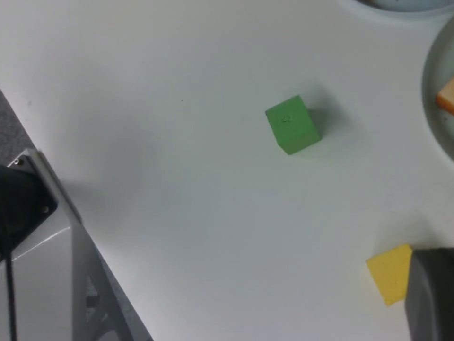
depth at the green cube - 37.0 centimetres.
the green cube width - 3.4 centimetres.
